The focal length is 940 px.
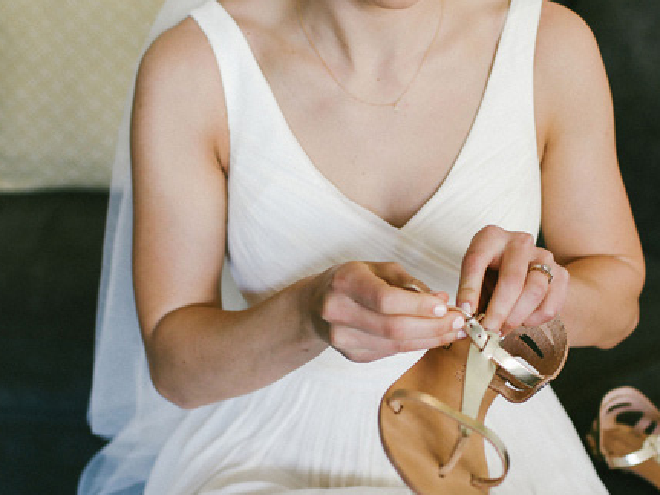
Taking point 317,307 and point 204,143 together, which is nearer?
point 317,307

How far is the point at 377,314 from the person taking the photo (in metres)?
0.78

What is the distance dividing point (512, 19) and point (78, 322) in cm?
93

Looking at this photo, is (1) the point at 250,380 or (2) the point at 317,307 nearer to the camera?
(2) the point at 317,307

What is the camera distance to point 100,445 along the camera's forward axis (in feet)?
5.71

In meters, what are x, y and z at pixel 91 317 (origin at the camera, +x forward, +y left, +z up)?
(1.67, 0.42, -0.12)

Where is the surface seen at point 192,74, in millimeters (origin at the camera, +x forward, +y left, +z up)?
(1146, 165, 208)

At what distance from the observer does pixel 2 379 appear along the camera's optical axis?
1701 mm

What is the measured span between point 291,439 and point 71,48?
1.21 meters

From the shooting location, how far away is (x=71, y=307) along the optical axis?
66.7 inches

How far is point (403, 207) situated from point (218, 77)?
275 mm

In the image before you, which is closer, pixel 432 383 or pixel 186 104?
pixel 432 383

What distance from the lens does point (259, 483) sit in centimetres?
105

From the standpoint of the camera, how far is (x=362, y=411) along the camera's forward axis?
3.75ft

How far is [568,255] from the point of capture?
1.18 meters

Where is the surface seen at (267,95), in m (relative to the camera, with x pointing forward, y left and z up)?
(1.16, 0.08, 0.19)

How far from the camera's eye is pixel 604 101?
46.4 inches

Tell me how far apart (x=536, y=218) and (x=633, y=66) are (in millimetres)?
660

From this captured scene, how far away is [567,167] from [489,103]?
0.43 ft

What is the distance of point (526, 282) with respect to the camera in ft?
2.79

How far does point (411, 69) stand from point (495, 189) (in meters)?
0.19
